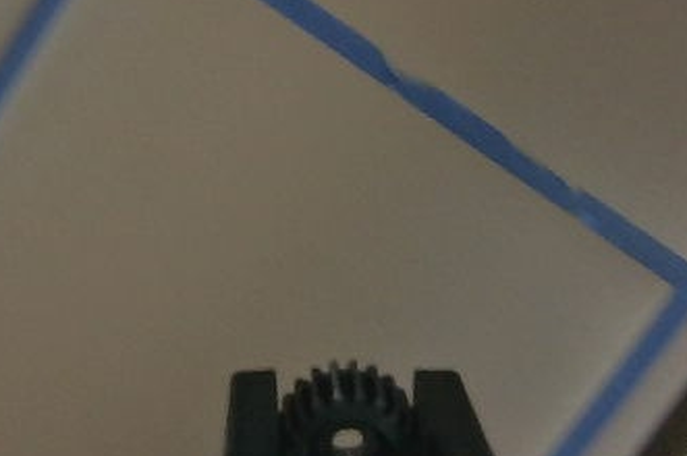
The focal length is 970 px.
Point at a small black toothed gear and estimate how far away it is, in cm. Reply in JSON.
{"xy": [345, 417], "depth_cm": 13.8}
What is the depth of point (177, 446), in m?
0.360
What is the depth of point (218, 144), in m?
0.344
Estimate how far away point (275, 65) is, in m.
0.338
